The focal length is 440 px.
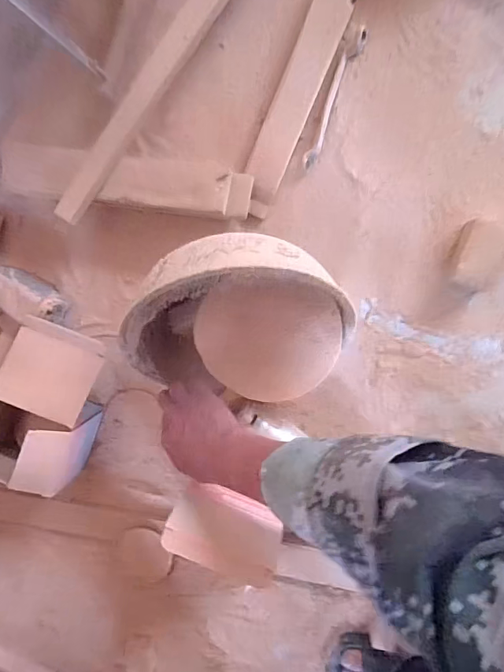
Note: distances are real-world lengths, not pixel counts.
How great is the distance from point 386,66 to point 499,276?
0.321 metres

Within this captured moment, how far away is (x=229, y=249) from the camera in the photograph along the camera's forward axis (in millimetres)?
428

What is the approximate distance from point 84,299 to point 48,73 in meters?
0.315

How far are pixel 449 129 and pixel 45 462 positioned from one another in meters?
0.699

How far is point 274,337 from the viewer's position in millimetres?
529

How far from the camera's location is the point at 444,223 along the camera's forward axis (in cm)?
59.4

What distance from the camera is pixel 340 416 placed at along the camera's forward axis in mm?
652

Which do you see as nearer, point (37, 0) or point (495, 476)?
point (495, 476)

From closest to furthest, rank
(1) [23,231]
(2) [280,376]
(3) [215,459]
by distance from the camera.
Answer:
(3) [215,459] < (2) [280,376] < (1) [23,231]

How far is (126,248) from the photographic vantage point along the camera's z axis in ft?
2.116

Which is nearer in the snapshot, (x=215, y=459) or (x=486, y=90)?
(x=215, y=459)

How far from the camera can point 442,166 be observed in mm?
588

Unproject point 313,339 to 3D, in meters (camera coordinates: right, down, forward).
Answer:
(0.074, 0.004, 0.524)

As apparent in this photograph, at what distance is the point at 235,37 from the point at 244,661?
94.7 cm

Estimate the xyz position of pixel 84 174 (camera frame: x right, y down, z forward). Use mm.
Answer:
(-214, -206, 560)

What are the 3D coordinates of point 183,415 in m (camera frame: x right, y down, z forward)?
(-0.081, 0.094, 0.515)

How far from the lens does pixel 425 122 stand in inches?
23.01

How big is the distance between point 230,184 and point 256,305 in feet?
0.585

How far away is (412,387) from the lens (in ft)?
2.084

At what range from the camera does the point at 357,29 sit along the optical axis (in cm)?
57.6

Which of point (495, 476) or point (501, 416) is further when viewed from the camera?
point (501, 416)

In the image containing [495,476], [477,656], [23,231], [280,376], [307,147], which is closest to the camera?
[477,656]

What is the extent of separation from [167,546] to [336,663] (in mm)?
409
